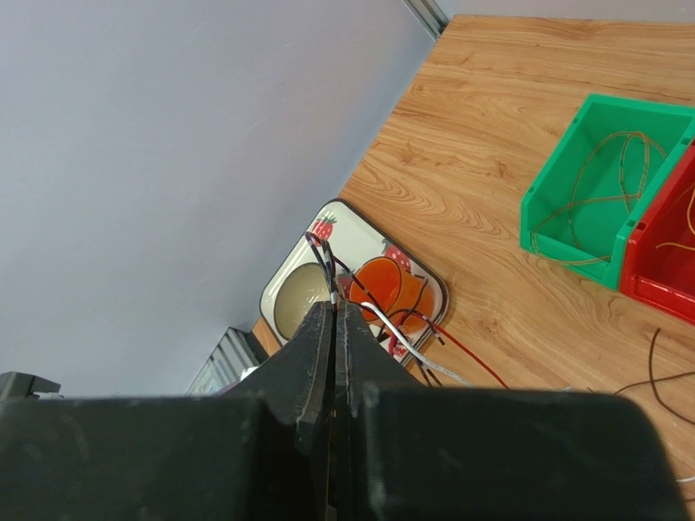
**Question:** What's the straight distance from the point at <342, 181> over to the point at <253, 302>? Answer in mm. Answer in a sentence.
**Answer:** They're about 311 millimeters apart.

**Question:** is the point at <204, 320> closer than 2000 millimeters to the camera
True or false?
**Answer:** True

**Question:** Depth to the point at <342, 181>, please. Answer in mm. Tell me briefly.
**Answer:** 955 millimeters, roughly.

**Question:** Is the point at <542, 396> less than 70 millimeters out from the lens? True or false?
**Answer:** True

